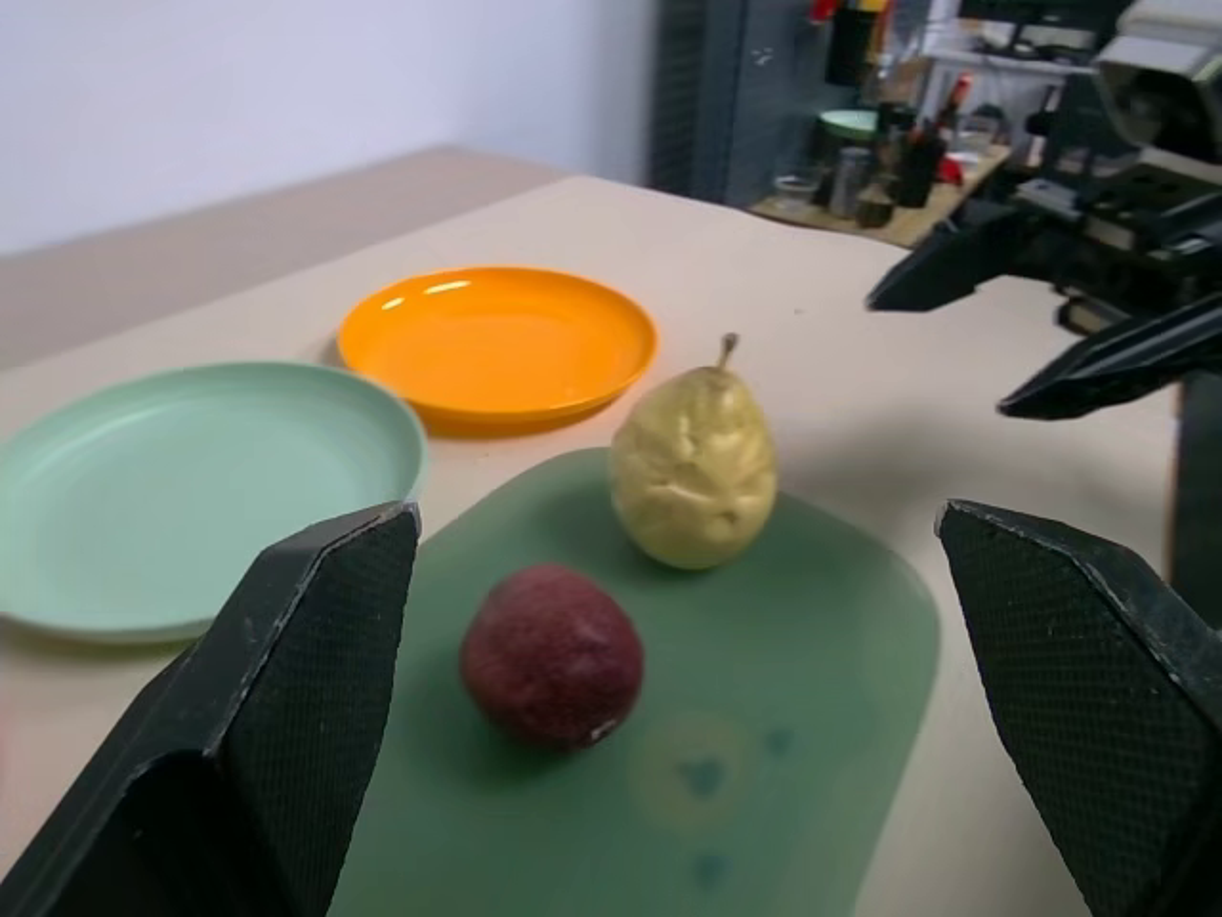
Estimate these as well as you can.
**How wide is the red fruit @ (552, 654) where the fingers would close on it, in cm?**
5.7 centimeters.

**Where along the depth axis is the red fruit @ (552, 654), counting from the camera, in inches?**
8.7 inches.

